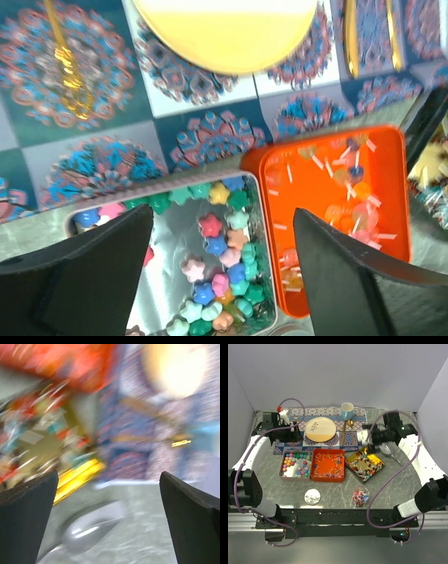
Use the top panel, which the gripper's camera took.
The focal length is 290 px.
Ignoring left-right and up-down, how far ahead of the fingers along the approach axis is the pastel candies at (x=222, y=273)? Roughly is fine.
=> roughly 4cm
